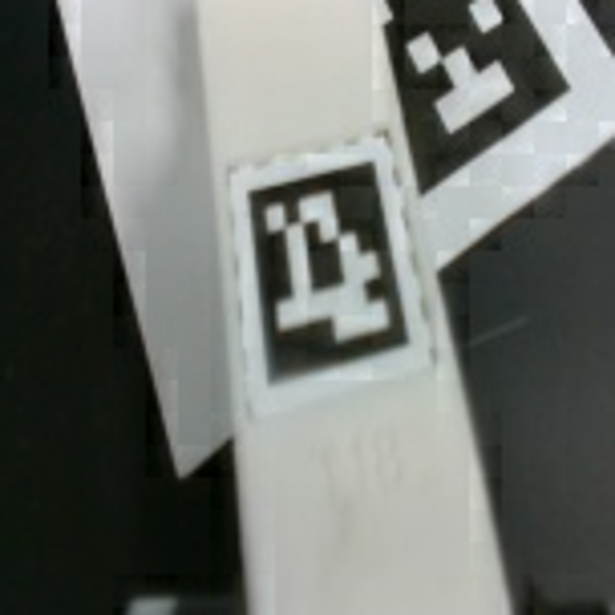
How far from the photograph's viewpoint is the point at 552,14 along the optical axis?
0.152m

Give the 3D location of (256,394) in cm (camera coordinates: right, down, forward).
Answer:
(-0.7, 0.6, 8.3)

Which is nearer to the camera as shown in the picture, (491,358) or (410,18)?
(491,358)

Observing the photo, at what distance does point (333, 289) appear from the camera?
0.286ft

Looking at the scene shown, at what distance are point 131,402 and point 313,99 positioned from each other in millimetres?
48

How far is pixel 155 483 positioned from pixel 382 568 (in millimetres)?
54

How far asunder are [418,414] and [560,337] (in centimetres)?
5.5

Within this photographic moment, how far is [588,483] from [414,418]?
50mm

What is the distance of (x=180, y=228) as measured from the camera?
0.132m

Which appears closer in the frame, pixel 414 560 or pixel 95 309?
pixel 414 560

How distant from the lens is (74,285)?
0.419ft

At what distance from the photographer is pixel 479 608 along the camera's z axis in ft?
0.228

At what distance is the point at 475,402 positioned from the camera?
0.117 metres

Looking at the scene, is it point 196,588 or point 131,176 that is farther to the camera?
point 131,176

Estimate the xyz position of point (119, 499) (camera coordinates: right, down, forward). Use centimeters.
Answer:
(-3.2, 1.9, 11.2)

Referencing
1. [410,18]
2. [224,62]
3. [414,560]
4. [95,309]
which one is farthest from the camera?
[410,18]

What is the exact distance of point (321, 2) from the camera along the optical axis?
0.345 feet

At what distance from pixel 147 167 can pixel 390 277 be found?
2.73 inches

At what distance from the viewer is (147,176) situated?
137 millimetres

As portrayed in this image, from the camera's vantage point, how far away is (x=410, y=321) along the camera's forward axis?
3.39 inches

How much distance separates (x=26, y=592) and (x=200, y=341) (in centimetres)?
3.7

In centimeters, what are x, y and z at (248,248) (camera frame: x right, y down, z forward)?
(-0.8, -0.5, 8.9)

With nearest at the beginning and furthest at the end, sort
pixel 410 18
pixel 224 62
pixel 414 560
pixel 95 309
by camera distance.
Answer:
pixel 414 560
pixel 224 62
pixel 95 309
pixel 410 18
